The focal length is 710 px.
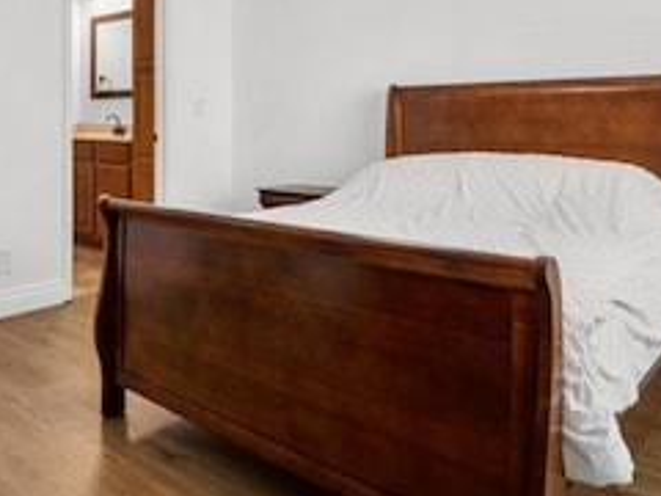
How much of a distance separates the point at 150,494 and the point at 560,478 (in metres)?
1.08

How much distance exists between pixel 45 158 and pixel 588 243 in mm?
2600

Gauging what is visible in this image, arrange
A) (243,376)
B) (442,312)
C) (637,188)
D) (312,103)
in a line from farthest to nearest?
(312,103) → (637,188) → (243,376) → (442,312)

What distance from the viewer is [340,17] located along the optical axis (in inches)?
162

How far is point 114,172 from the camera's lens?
16.8 ft

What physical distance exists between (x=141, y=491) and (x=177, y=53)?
115 inches

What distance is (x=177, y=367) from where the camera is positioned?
7.39 ft

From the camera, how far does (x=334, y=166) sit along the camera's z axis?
169 inches

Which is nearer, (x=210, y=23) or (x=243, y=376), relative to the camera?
(x=243, y=376)

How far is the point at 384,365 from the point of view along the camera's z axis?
1766mm

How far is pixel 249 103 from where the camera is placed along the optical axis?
15.2 ft

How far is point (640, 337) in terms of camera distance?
205cm

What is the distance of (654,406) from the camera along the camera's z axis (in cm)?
289

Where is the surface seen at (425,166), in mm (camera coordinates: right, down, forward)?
(398, -389, 3311)

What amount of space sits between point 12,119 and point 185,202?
54.1 inches

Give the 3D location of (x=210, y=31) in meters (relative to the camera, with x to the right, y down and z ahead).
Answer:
(-0.81, -1.44, 4.50)

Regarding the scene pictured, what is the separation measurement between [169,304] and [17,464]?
644 millimetres

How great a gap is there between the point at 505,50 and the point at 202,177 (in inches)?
81.2

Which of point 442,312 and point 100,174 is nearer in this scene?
point 442,312

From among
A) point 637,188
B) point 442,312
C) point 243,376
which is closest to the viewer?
point 442,312

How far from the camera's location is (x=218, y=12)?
179 inches

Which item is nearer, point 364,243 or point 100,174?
point 364,243

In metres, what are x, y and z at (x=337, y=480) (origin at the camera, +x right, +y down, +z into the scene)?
(-0.01, 0.54, 1.89)
